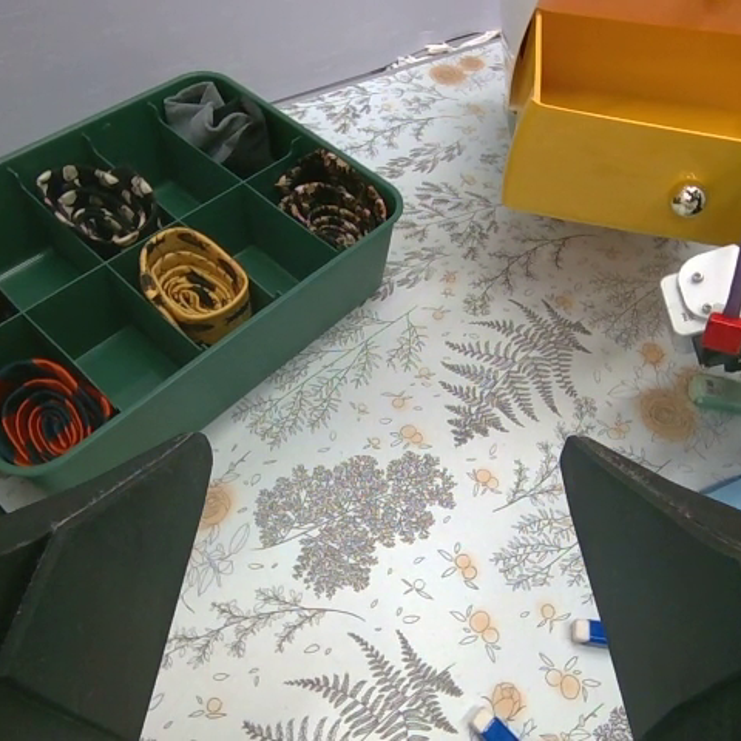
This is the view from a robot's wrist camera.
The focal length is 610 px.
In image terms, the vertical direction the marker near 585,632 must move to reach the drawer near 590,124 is up.
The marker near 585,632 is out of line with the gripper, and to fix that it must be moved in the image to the left.
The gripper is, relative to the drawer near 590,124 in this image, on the left.
